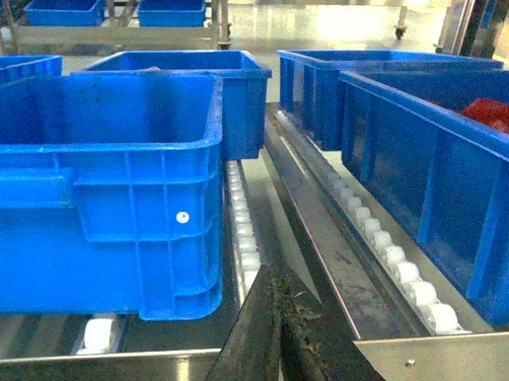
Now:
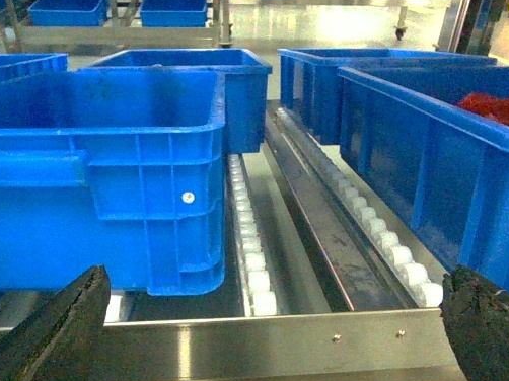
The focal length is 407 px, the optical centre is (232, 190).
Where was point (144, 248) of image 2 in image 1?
[136, 271]
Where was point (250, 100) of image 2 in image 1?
[249, 105]
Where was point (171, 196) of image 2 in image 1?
[165, 216]
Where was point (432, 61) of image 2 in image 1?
[436, 65]
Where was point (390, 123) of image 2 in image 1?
[395, 131]
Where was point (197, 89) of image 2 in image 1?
[194, 95]
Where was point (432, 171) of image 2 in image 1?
[440, 184]
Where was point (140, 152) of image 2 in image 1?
[130, 170]
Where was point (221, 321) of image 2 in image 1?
[218, 352]
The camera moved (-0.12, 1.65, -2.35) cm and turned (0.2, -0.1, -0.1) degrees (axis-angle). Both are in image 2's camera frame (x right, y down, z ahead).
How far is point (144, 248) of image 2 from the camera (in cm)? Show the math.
Same point in image 1: (136, 271)
Lens distortion: small
Corrected for the turn = (136, 271) rotated by (-0.2, 0.1, 0.1) degrees = (137, 272)
Disparity in y = 272 - 248 = 24 px
Pixels from centre = 272 - 190 = 82 px
Depth = (focal length * move down - pixels from centre * move ahead) / disparity = (407 * 1.65 - 82 * (-2.35)) / 24 = (671.55 - (-192.7)) / 24 = 864.25 / 24 = 36.0 cm
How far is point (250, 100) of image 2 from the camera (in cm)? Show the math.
Same point in image 1: (249, 105)
Lens distortion: small
Corrected for the turn = (249, 105) rotated by (-0.2, 0.1, 0.1) degrees = (250, 107)
Disparity in y = 107 - 100 = 7 px, too small to triangulate
Depth ≈ 76.5 cm
